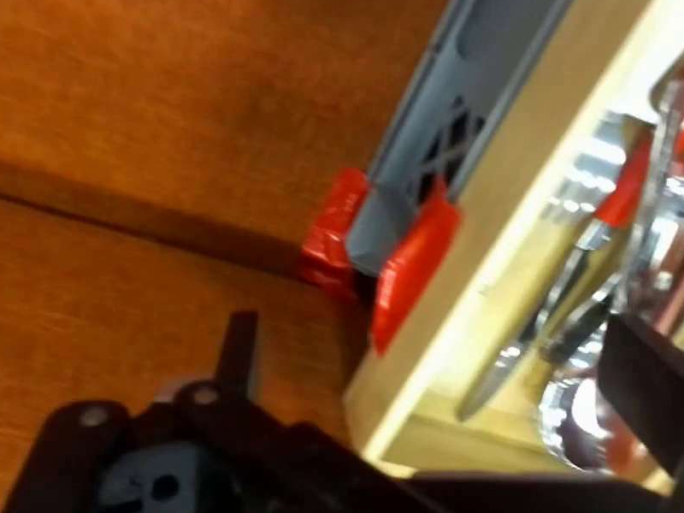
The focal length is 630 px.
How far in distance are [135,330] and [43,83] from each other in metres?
0.147

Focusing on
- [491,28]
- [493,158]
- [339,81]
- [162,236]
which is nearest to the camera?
[493,158]

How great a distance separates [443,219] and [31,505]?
0.709 feet

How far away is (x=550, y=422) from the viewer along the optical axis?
315 mm

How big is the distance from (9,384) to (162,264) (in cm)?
11.7

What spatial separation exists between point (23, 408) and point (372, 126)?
0.782ft

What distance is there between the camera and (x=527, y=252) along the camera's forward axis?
279mm

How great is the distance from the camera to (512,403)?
0.331m

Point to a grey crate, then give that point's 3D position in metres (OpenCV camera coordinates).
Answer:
(498, 34), at (0.077, -0.110, 0.315)

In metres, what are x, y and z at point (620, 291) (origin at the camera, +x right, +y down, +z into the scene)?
(0.120, 0.015, 0.276)

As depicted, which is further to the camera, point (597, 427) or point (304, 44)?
point (304, 44)

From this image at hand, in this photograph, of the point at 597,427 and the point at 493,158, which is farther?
the point at 597,427

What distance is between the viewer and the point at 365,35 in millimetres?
343

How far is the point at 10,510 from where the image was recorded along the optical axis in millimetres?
84

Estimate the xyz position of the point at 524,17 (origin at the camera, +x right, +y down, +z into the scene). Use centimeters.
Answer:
(8.3, -10.9, 29.0)

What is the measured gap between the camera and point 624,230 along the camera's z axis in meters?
0.271

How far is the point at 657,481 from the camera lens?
1.051ft

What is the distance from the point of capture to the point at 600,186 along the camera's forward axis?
249 millimetres
